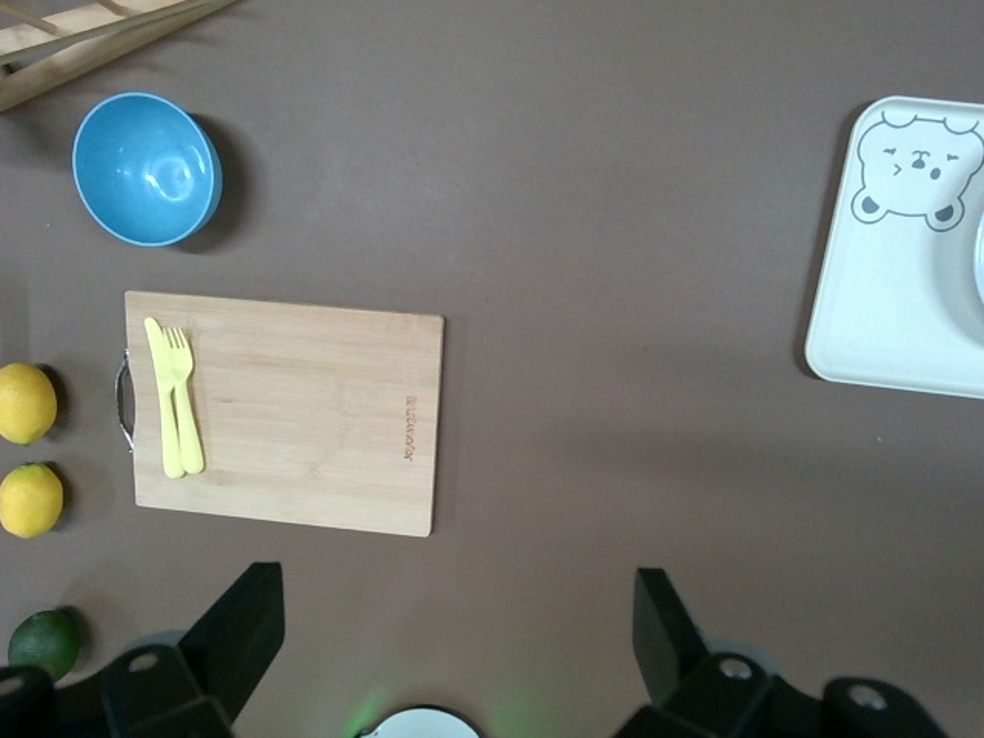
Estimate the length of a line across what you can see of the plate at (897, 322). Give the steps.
Real size ~ 27.0 cm
Edge pixels: (893, 387), (922, 98)
Size in the image = sqrt((922 - 893)**2 + (387 - 98)**2) = 290 px
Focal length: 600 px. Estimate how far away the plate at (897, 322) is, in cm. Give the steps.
Depth = focal length * real size / size in the image = 600 * 27.0 / 290 = 55.9 cm
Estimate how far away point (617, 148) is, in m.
0.56
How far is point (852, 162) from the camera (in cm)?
55.3
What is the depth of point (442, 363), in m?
0.61
